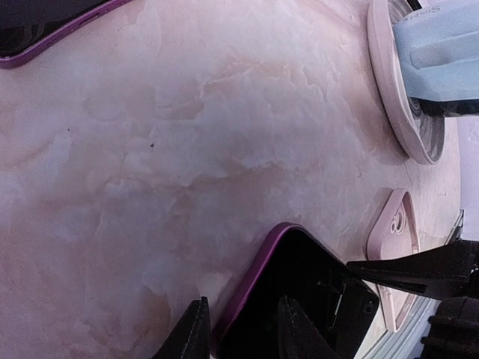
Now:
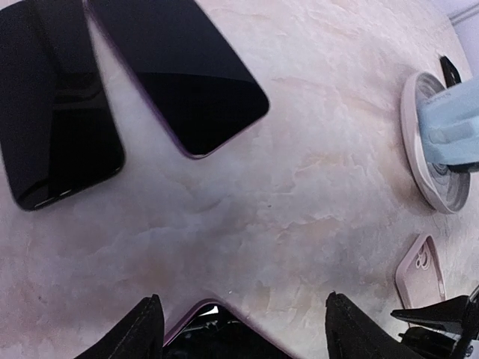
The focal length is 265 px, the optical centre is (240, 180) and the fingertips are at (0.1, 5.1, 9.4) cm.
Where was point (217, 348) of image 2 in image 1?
out of view
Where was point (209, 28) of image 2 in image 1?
out of view
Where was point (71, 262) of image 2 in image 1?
out of view
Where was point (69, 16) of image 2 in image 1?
out of view
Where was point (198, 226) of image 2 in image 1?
[13, 194]
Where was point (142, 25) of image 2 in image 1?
out of view
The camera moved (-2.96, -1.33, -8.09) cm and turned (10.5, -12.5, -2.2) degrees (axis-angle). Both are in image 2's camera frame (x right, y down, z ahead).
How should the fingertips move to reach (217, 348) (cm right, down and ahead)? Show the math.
In image 1: out of view, so can't triangulate
Depth ≈ 14.1 cm
Right of the camera ≈ -1.4 cm
Down from the camera ≈ 10.5 cm
From the fingertips = (right, down, depth) − fingertips = (-1.4, 10.5, 14.1) − (0.1, 5.1, 9.4) = (-1.5, 5.4, 4.7) cm
Between the fingers? no
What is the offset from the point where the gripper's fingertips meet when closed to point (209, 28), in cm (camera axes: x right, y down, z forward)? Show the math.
In image 1: out of view, so can't triangulate
Depth ≈ 16.3 cm
Right of the camera ≈ -2.2 cm
Down from the camera ≈ -10.6 cm
From the fingertips = (right, down, depth) − fingertips = (-2.2, -10.6, 16.3) − (0.1, 5.1, 9.4) = (-2.3, -15.7, 6.9) cm
Between the fingers? no
